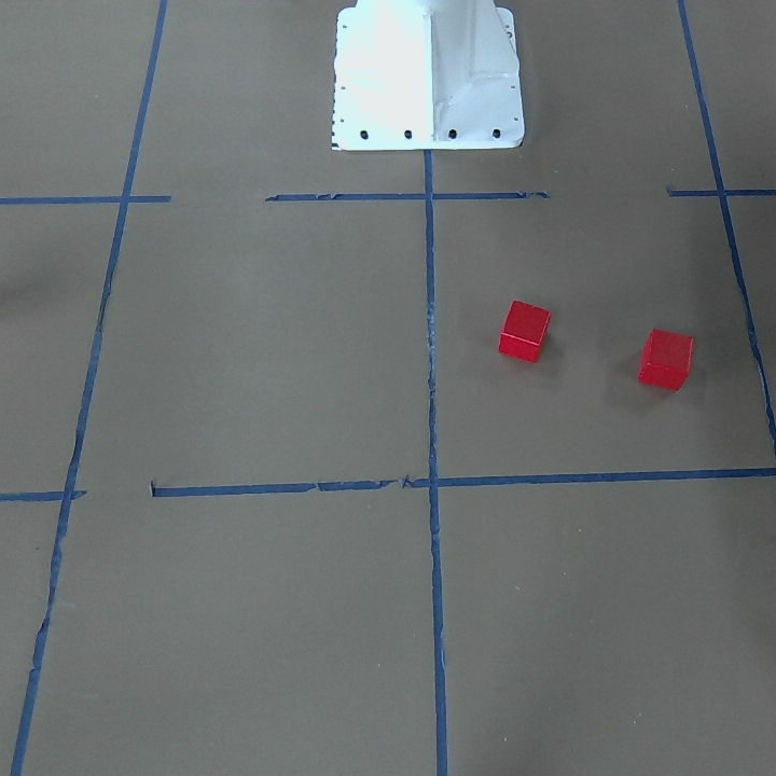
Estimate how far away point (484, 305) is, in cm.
93.0
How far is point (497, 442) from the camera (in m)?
0.85
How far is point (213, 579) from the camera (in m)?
0.78
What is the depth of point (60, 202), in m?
0.97
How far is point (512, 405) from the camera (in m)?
0.88
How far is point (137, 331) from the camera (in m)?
0.90
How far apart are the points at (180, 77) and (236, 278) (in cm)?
36.0
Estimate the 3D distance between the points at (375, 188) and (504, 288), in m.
0.23
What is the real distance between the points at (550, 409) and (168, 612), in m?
0.47
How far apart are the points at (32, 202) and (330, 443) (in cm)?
52.6
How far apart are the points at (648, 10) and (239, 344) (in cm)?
81.1
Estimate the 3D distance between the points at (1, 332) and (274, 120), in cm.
44.5
